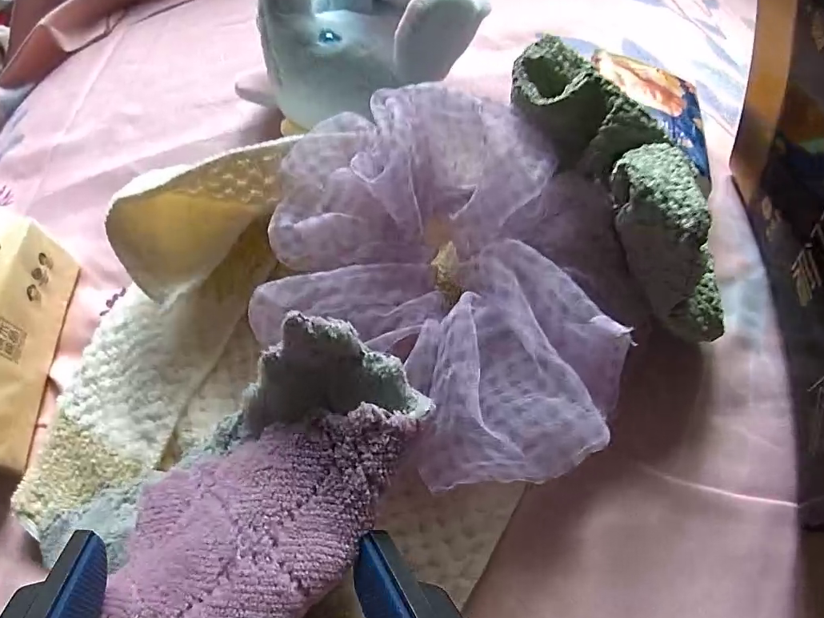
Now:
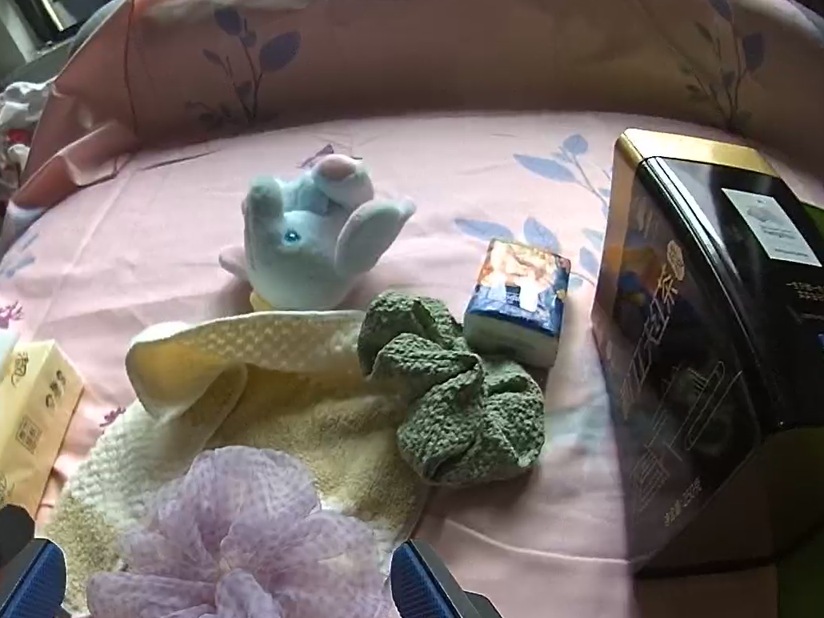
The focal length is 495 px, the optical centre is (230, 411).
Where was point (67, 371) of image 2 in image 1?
[54, 253]
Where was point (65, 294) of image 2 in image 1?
[56, 166]
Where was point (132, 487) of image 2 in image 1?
[138, 395]
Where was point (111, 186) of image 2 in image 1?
[105, 44]
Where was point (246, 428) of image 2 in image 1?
hidden
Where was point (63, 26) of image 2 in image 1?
out of view
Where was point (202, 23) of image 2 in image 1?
out of view
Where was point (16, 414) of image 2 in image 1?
out of view
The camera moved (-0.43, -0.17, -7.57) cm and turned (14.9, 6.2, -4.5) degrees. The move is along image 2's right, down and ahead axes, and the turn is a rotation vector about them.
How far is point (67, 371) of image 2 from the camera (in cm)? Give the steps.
In image 1: (54, 253)
Lens distortion: too large to triangulate
Depth by eye ≈ 31.4 cm
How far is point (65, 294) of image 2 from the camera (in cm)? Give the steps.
In image 1: (56, 166)
Lens distortion: too large to triangulate
Depth by eye ≈ 40.6 cm
